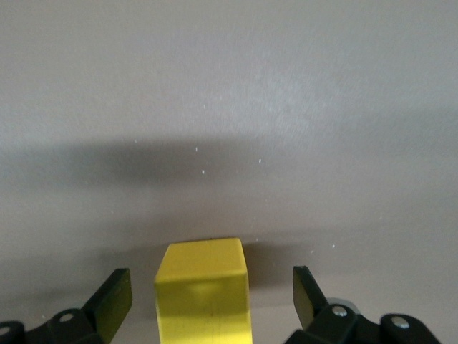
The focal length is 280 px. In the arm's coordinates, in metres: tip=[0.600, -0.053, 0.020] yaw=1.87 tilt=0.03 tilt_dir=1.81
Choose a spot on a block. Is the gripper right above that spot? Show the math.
Block: pixel (204, 289)
Where the gripper would land: (212, 274)
Offset right in the picture ≈ -0.004 m
Offset up in the picture ≈ 0.002 m
Picture right, in the arm's axes = (cos(yaw), sin(yaw)) = (cos(1.87), sin(1.87)) = (-0.295, 0.956)
Picture up, in the arm's axes = (-sin(yaw), cos(yaw)) = (-0.956, -0.295)
Move = offset right × picture right + offset up × picture up = -0.004 × (-0.295, 0.956) + 0.002 × (-0.956, -0.295) = (-0.001, -0.004) m
Target = tip + move = (0.600, -0.053) + (-0.001, -0.004) = (0.599, -0.057) m
Distance to move = √((-0.001)² + (-0.004)²) = 0.004 m
Lined up (within 0.02 m)? 0.004 < 0.02, so yes
